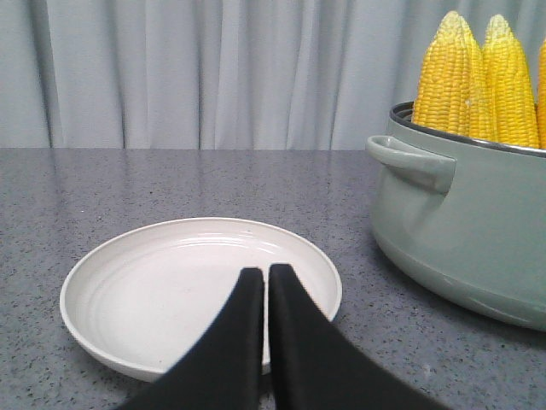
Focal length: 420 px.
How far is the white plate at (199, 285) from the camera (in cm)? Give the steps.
Real span ≈ 19.6 cm
Edge pixels: (69, 330), (315, 246)
Apparent span = √((315 - 69)² + (330 - 246)²) = 260 px
Depth = focal length · real span / apparent span = 420 · 19.6 / 260 = 31.7 cm
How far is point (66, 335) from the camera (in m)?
0.29
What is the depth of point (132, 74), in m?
0.72
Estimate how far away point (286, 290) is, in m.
0.10
